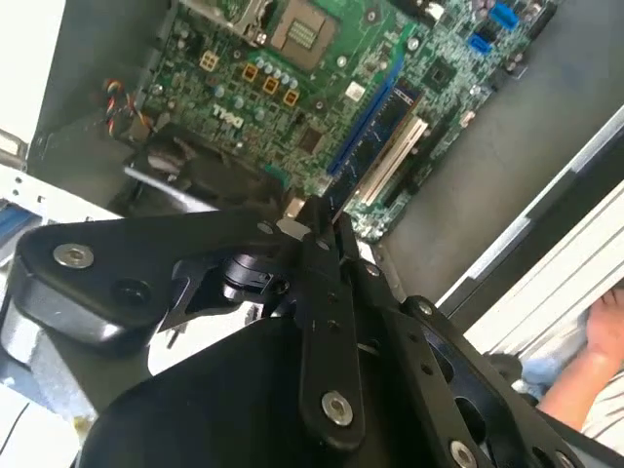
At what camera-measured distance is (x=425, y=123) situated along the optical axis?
1.040 ft

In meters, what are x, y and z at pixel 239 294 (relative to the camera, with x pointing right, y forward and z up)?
(-0.020, 0.106, -0.017)

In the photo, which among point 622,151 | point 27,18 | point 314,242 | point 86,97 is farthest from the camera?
point 86,97

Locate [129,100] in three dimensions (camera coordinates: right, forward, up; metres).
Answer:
(-0.129, 0.271, 0.094)

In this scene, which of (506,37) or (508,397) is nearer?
(508,397)

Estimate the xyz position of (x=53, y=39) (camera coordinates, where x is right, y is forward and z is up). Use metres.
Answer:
(-0.110, 0.162, 0.082)

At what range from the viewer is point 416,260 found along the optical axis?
0.321 m

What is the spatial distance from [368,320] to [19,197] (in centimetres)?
17.6

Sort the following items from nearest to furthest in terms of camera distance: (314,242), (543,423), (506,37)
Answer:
(543,423) < (314,242) < (506,37)

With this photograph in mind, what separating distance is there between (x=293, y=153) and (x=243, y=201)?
0.116m

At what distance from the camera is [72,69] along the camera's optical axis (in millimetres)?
188

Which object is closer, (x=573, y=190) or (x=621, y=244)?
(x=573, y=190)

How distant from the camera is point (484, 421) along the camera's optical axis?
8.9cm

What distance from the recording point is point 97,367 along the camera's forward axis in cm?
6.5

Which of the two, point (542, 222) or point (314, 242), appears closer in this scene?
point (314, 242)

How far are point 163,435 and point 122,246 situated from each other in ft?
0.132

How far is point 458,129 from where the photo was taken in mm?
335

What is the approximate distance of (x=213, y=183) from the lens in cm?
23.3

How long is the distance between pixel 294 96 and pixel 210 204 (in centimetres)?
14.7

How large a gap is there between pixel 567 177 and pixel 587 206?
0.019m

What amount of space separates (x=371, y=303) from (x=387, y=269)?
9.99 inches

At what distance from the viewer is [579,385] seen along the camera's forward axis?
2.629 feet

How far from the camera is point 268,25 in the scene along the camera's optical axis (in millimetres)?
288
